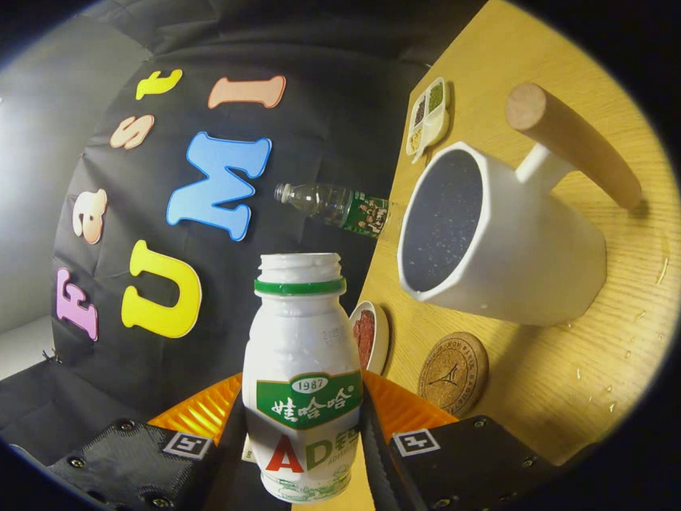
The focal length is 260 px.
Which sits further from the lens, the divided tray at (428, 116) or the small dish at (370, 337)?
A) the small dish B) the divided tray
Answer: B)
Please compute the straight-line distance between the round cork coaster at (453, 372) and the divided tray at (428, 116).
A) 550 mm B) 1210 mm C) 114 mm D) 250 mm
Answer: A)
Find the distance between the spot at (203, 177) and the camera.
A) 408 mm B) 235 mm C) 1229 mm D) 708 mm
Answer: D)
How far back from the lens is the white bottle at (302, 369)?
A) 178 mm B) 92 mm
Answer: B)
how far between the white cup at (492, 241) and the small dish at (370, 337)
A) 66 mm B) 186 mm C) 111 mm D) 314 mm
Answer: D)
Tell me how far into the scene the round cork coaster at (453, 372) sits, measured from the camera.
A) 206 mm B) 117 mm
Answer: A)
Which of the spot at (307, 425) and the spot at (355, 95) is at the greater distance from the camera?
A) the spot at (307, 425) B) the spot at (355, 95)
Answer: B)
